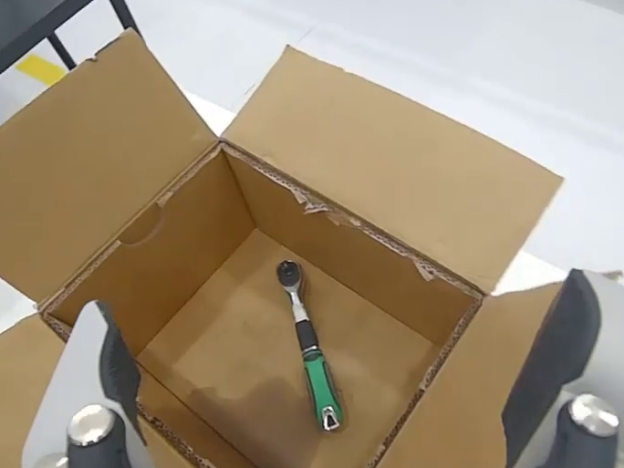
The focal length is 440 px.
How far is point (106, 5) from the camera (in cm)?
184.3
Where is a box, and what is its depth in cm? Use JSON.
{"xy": [366, 138], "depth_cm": 40.8}
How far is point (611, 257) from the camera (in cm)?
124.7
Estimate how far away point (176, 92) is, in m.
0.41
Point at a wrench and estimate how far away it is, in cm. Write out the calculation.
Pixel: (307, 342)
Edge pixels: (285, 260), (334, 431)
Size in pixels = √((334 - 285)² + (431 - 260)²) = 178 px
True size ≈ 19.5 cm
Distance = focal length × true size / size in pixels = 440 × 19.5 / 178 = 48.2 cm
